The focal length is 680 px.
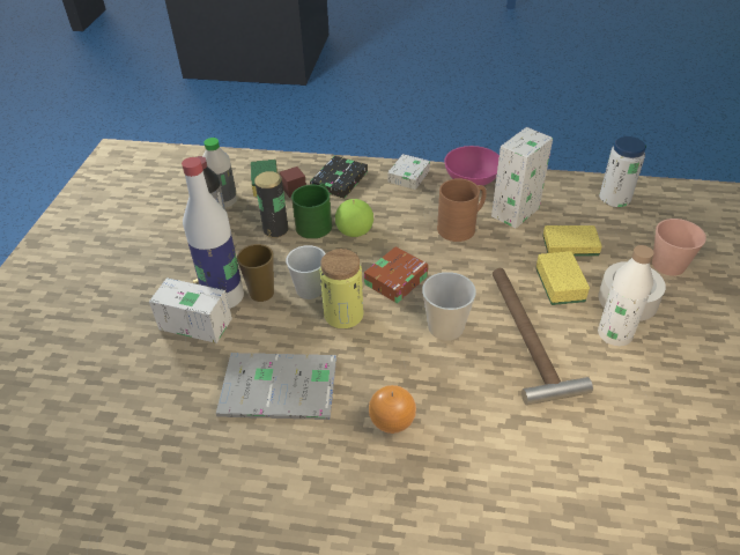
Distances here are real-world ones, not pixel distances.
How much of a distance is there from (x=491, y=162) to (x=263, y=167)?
1.701ft

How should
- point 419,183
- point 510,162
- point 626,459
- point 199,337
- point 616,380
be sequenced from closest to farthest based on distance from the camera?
point 626,459 < point 616,380 < point 199,337 < point 510,162 < point 419,183

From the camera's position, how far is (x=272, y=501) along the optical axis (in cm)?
97.5

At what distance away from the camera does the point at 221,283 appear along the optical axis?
1.21 meters

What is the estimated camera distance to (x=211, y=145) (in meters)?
1.38

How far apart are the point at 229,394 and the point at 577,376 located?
576mm

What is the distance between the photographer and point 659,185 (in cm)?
149.9

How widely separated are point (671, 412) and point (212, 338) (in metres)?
0.77

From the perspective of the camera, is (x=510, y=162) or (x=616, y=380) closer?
(x=616, y=380)

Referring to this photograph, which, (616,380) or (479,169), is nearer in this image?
(616,380)

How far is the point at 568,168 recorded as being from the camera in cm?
258.9

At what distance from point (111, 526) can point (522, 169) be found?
0.93 meters

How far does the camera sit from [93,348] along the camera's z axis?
1.19 m

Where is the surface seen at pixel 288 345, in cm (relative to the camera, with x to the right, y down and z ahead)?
(-14.3, 11.9, 118.8)

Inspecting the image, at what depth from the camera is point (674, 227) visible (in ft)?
4.26

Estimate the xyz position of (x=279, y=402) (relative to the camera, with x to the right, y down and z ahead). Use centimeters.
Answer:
(-14.6, 20.2, 108.8)

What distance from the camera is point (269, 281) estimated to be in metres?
1.24
